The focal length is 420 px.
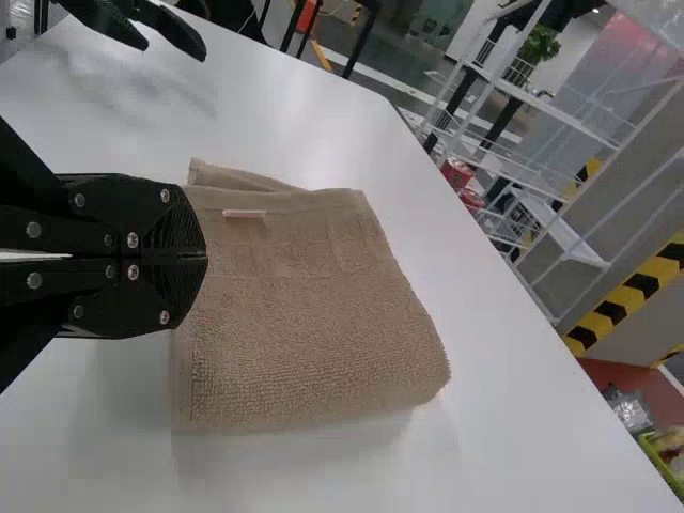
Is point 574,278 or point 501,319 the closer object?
point 501,319

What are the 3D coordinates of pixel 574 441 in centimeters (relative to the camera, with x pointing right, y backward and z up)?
(18.9, -34.7, -15.7)

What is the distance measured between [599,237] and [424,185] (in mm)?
1784

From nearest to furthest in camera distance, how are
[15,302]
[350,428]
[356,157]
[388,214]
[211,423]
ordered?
[15,302], [211,423], [350,428], [388,214], [356,157]

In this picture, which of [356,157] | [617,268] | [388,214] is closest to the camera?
[388,214]

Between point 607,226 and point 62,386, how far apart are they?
2.311 metres

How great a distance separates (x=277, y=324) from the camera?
26.7 centimetres

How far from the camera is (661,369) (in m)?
2.502

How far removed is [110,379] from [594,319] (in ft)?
7.463

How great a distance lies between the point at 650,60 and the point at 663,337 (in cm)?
139.7

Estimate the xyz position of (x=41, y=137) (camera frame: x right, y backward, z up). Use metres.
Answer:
(-0.258, -0.351, 0.099)

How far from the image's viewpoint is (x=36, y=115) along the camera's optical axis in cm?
37.2

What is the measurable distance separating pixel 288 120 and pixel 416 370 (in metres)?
0.475

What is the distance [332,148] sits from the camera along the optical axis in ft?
2.061

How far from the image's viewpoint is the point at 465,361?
0.370 meters

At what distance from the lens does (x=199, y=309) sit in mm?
257

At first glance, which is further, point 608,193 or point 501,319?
point 608,193

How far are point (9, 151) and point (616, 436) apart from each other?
1.527ft

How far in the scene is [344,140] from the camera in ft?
2.213

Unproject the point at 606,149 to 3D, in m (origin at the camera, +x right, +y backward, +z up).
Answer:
(1.345, -2.163, 0.546)

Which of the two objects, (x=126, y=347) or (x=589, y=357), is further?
(x=589, y=357)

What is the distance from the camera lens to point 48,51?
1.536 ft

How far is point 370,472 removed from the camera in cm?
24.9
